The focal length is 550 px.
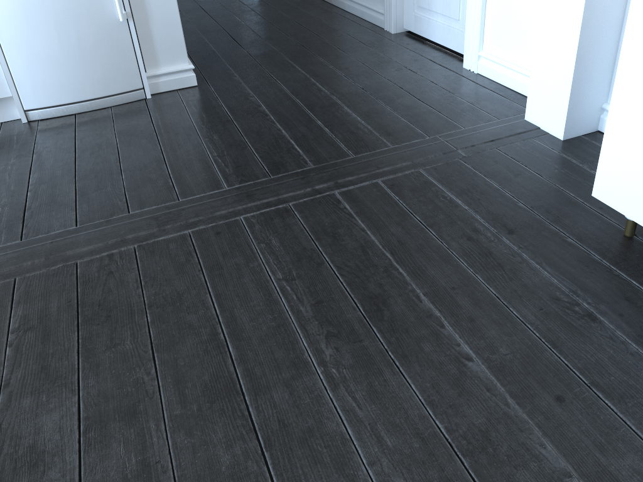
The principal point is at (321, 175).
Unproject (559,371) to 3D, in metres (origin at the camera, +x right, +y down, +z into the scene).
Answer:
(0.53, 0.44, 1.23)

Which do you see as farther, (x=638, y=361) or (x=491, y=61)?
(x=491, y=61)

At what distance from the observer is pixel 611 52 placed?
206cm

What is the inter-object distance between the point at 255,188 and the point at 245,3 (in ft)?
10.4

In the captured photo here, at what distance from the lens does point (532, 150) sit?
2124 mm

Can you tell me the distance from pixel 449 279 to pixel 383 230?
293 mm

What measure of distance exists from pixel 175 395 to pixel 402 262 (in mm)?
710

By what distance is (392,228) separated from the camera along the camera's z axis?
1749 mm

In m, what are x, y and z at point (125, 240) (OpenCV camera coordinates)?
(-0.63, 0.21, 1.79)

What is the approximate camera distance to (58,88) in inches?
106

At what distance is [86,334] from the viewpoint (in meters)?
1.43

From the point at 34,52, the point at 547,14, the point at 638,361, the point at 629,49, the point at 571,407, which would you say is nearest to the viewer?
the point at 571,407

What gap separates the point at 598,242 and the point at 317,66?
6.37ft

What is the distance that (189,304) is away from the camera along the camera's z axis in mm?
1507

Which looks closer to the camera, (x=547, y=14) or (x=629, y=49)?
(x=629, y=49)

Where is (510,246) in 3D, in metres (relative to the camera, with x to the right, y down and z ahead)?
(0.56, 0.21, 1.63)

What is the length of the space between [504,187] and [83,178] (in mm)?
1593

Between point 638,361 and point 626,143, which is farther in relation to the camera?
point 626,143

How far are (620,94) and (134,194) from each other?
63.5 inches

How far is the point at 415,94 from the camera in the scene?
2.70 meters

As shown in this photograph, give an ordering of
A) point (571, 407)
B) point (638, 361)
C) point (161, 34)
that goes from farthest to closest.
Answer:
point (161, 34) → point (638, 361) → point (571, 407)

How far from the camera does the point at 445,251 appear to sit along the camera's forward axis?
1.62 meters

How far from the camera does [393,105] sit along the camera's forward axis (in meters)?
2.60
